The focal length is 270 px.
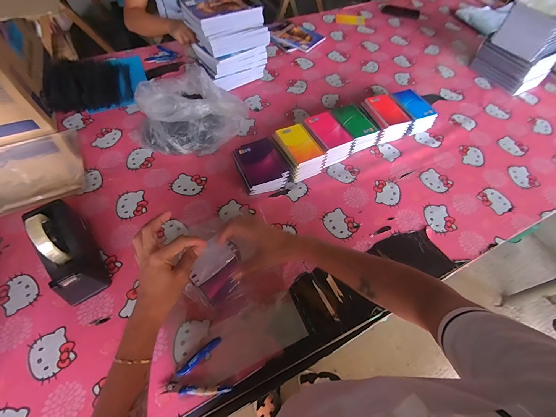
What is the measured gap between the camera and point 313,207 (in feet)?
2.275

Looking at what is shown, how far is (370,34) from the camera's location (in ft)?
4.000

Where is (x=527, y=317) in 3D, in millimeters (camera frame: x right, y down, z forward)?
(1437, 628, 1562)

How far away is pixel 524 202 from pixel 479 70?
61.2 centimetres

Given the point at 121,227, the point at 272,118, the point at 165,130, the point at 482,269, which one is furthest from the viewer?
the point at 482,269

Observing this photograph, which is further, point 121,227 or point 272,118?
point 272,118

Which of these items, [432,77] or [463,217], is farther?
[432,77]

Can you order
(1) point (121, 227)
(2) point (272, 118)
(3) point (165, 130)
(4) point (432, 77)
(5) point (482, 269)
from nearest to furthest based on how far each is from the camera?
(1) point (121, 227), (3) point (165, 130), (2) point (272, 118), (4) point (432, 77), (5) point (482, 269)

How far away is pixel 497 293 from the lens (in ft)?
5.241

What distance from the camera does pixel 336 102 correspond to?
93.0 centimetres

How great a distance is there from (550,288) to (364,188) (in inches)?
56.94

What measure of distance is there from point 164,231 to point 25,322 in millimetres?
305

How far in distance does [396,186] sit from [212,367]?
62.1 cm

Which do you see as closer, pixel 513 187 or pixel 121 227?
pixel 121 227

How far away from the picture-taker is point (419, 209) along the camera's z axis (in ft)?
2.333

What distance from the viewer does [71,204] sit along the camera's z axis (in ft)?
2.213

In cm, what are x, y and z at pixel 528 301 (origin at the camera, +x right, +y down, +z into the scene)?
(140.0, 52.2, 151.7)

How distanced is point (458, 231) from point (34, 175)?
1.198 meters

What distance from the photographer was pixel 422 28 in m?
1.260

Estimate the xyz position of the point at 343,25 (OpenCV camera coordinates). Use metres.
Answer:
(0.302, -0.843, 1.249)

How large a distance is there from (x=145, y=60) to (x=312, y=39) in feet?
2.249

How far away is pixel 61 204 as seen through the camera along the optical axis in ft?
1.915

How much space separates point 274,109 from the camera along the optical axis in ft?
3.006
